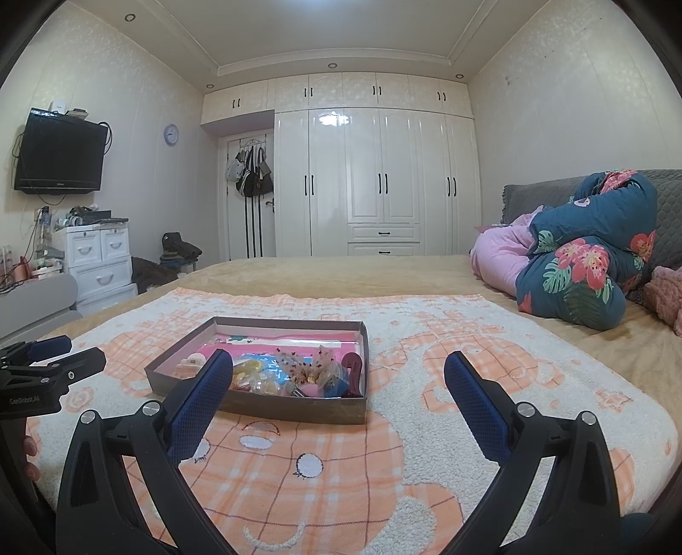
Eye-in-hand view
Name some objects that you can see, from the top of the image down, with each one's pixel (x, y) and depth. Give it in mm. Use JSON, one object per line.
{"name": "round wall clock", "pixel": [171, 133], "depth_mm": 2006}
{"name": "white wardrobe", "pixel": [348, 181], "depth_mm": 2669}
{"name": "black bag", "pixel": [246, 185], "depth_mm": 3142}
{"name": "black bag", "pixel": [264, 185], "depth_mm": 3131}
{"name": "white plastic drawer unit", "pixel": [357, 233], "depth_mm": 2771}
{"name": "white plastic drawer unit", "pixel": [386, 249], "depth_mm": 2788}
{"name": "gray cardboard box", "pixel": [159, 372], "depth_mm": 268}

